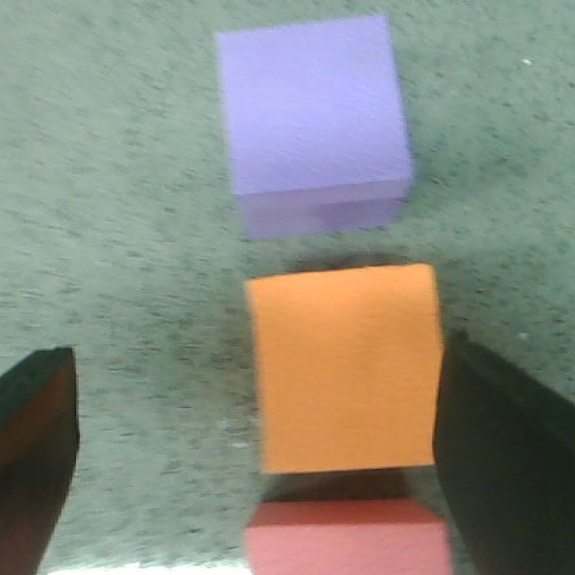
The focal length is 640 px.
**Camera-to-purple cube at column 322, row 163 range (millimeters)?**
About 217 mm.

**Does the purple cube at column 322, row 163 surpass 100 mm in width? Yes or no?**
No.

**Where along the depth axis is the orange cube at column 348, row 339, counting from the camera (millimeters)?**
About 198 mm.

